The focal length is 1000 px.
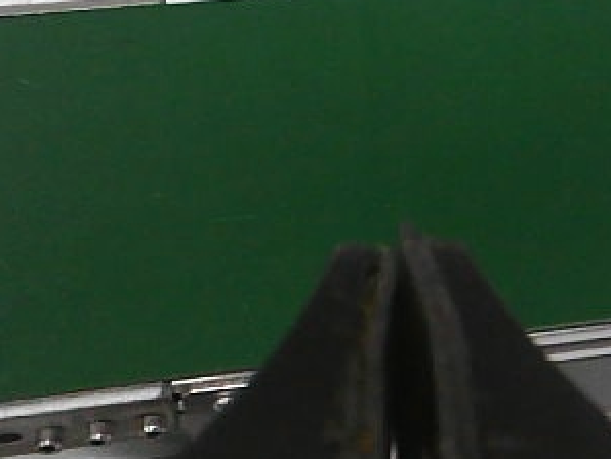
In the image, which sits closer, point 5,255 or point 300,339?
point 300,339

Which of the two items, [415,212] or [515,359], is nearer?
[515,359]

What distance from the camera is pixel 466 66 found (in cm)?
35.8

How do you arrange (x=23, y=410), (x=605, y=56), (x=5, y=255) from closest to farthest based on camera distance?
(x=23, y=410), (x=5, y=255), (x=605, y=56)

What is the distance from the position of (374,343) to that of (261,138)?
25.7cm

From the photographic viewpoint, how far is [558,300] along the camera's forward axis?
30.9cm

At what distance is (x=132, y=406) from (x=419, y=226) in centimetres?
10.1

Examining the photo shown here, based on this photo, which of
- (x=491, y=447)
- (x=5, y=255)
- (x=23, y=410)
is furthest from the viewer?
(x=5, y=255)

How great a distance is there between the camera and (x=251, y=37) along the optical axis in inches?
14.56

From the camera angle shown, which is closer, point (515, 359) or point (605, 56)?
point (515, 359)

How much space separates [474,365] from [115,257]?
0.249m

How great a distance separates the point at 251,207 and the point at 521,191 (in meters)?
0.089

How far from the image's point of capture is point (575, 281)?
0.312 meters

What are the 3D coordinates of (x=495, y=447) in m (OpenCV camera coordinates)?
(0.014, 0.015, 0.074)

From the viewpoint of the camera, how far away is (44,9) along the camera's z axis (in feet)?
1.244

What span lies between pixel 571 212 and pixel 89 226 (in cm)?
15.5

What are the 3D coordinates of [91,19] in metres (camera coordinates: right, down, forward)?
(-0.080, -0.078, 0.376)

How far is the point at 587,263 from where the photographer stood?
0.315m

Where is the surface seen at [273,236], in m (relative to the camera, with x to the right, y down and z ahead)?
(-0.010, 0.002, 0.326)

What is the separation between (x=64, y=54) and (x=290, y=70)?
0.082 m

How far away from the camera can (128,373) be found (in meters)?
0.305

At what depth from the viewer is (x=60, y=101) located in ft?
1.172

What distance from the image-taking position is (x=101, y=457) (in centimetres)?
30.8
